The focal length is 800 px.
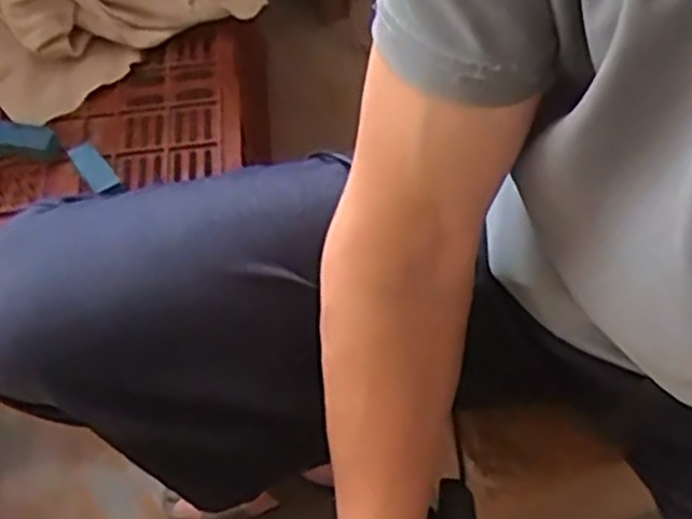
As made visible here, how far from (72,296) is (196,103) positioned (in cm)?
42.1

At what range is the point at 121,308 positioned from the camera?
42.6 cm

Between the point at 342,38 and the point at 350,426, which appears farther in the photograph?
the point at 342,38

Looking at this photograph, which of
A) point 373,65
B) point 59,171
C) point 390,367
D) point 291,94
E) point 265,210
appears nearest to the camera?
point 373,65

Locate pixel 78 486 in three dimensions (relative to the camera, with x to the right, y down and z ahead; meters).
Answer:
(-0.272, 0.232, 0.839)

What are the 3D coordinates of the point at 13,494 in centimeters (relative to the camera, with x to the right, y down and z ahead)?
(-33.0, 23.5, 82.3)

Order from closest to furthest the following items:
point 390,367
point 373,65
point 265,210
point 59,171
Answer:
point 373,65 < point 390,367 < point 265,210 < point 59,171

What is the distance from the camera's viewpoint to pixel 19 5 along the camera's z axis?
2.537 ft

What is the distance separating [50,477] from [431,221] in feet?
2.020

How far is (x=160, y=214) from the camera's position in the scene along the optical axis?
44.9cm

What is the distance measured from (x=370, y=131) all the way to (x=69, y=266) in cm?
17.8

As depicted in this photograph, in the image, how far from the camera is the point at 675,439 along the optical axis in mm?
460

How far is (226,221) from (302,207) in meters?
0.044

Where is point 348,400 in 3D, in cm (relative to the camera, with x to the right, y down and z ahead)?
(0.2, 7.4, 42.4)

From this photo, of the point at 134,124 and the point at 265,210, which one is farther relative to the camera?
the point at 134,124

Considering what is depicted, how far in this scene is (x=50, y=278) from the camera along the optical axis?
0.428 m

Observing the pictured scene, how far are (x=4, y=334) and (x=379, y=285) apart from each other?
0.618 feet

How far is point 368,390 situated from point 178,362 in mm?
103

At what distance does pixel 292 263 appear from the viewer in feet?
1.508

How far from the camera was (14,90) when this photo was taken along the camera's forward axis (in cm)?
78.1

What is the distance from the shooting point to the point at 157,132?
2.586 feet

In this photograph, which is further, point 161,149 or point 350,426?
point 161,149

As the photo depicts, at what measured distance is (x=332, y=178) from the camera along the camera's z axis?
1.557 ft
